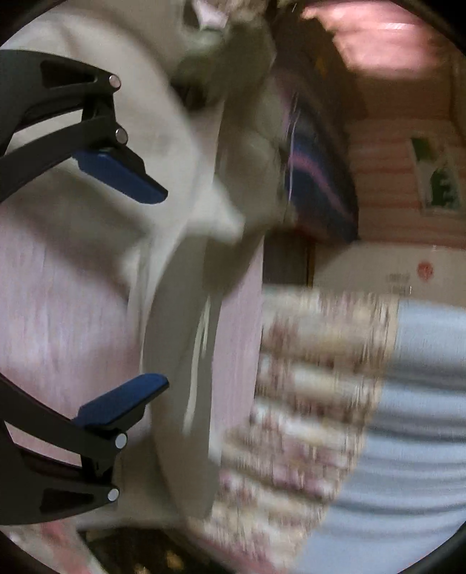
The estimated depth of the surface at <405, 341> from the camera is 0.236 m.
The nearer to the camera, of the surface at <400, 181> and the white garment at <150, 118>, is the white garment at <150, 118>.
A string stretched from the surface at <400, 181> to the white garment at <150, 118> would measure 3.330 m.
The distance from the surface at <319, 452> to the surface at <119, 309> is 0.406 m.
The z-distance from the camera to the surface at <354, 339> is 0.284 m.
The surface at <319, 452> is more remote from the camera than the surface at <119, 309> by 0.108 m.
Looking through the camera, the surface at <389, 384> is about 0.256 m away.
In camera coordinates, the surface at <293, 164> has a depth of 1.058 m.
